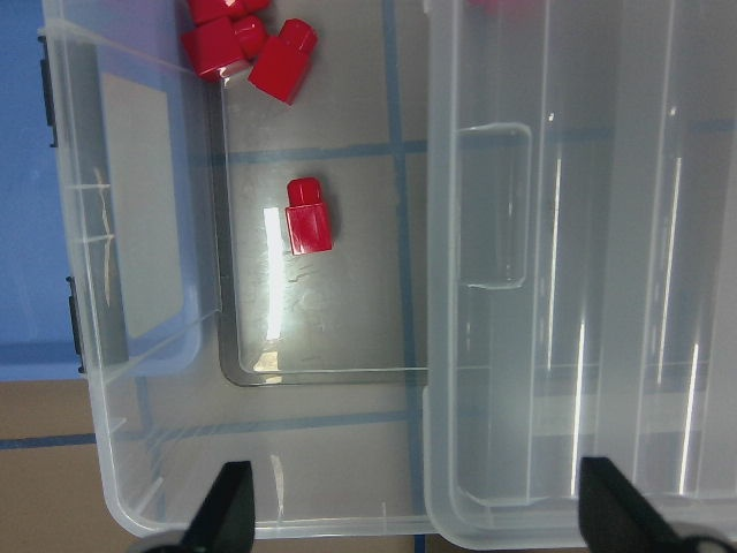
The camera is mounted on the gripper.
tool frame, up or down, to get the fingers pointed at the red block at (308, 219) The gripper should go up.
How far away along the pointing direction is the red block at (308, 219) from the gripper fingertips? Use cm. The red block at (308, 219) is 25.9 centimeters ahead.
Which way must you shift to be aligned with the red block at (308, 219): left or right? Left.
